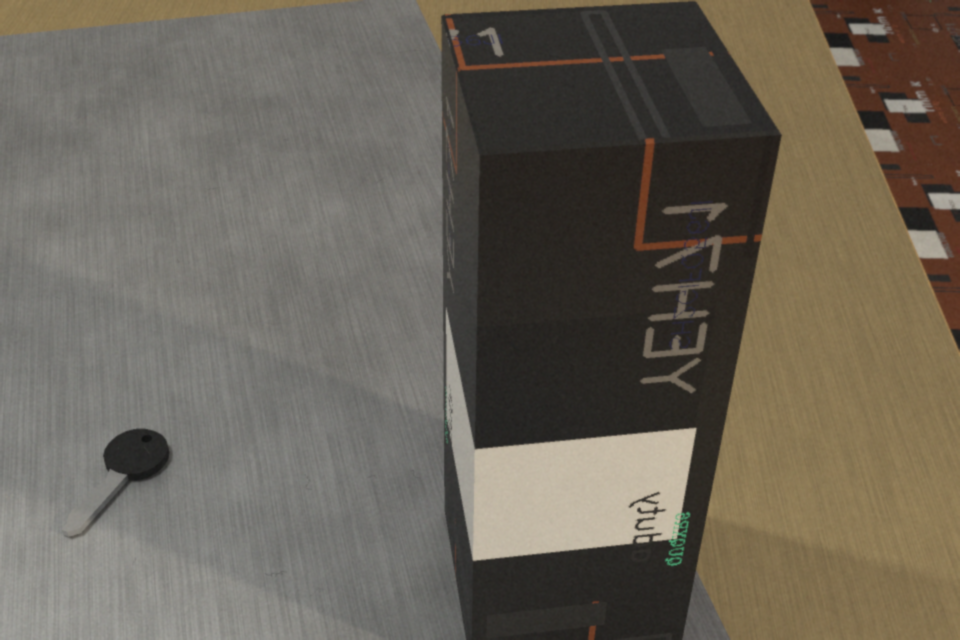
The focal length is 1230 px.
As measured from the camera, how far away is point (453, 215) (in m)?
0.320

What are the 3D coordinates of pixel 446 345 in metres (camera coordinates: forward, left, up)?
(0.369, 0.010, -0.008)

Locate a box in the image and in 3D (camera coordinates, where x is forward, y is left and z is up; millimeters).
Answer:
(591, 308), at (291, -26, 3)

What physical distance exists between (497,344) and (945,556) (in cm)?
21.1

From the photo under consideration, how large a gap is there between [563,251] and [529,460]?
6.8 centimetres

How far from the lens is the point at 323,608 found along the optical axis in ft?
1.300

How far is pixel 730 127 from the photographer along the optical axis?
0.268 meters

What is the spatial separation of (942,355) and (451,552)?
224 mm

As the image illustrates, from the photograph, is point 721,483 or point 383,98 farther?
point 383,98

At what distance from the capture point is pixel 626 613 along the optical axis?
371 millimetres

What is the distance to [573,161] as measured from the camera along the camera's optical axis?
0.264 m

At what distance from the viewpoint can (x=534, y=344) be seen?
0.296 meters

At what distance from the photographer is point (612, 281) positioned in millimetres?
287

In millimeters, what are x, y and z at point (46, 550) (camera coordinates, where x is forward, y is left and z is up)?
(413, 145, -77)

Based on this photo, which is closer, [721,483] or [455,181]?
[455,181]

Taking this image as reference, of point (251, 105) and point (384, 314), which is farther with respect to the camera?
point (251, 105)

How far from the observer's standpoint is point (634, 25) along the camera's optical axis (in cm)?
30.5

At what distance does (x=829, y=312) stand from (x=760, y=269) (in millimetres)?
38
